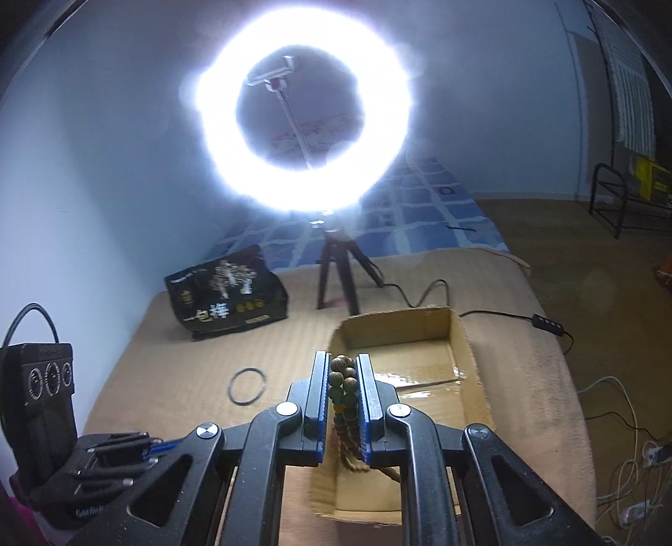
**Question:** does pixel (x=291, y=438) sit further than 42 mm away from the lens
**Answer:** Yes.

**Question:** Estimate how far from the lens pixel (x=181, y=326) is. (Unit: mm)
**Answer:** 557 mm from the camera.

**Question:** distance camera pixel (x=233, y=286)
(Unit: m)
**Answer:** Close to 0.458 m.

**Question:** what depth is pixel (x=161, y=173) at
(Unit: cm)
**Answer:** I'd say 69.7 cm.

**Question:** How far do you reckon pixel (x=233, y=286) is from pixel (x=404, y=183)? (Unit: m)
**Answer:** Straight line: 0.836 m.

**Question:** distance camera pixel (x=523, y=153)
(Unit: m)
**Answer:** It's 1.180 m away.

